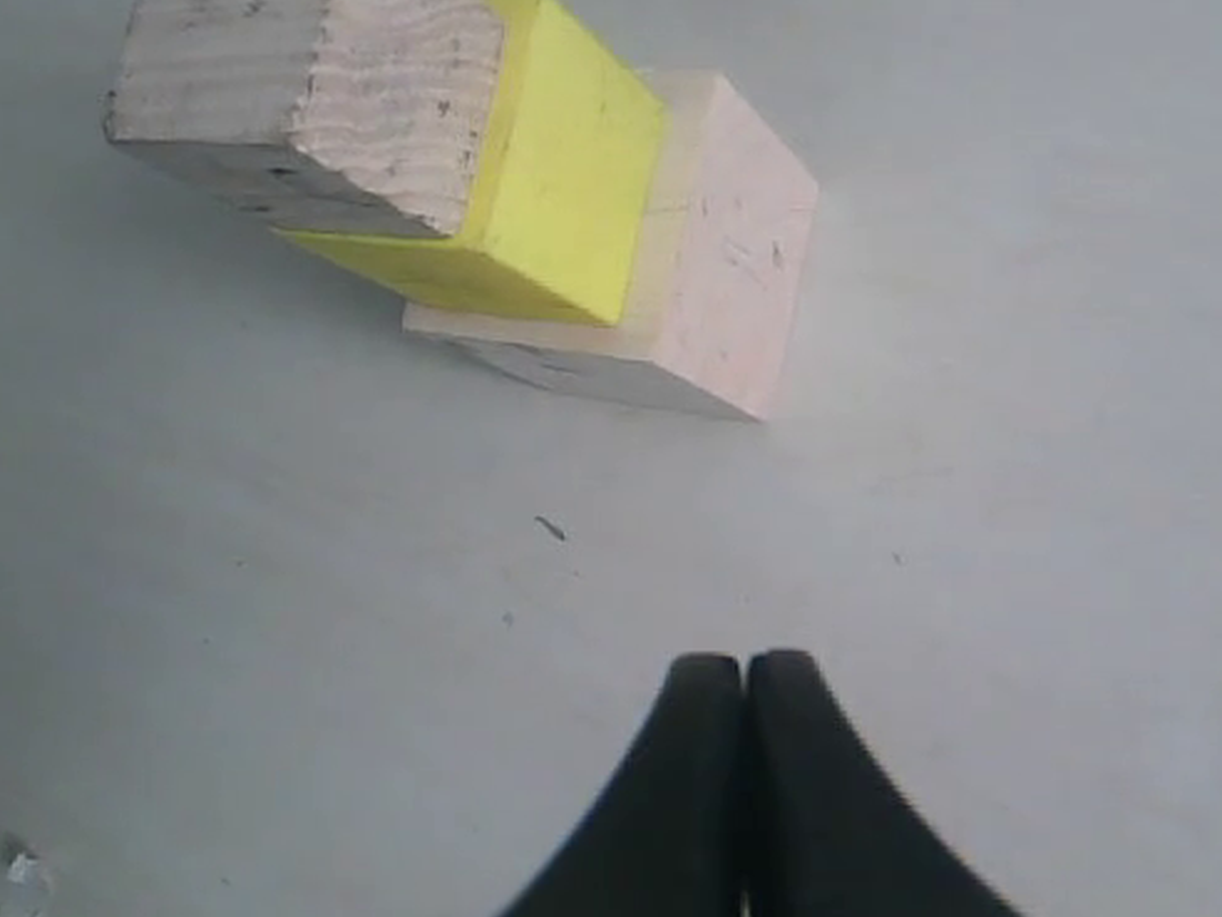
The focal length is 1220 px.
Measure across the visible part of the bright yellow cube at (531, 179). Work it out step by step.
Physical size ≈ 8.1 cm
Edges: (425, 305), (627, 68)
Size in pixels = √((627 - 425)² + (305 - 68)²) = 311 px
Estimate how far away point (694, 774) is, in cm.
9.1
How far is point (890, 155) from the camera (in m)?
0.375
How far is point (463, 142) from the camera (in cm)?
25.5
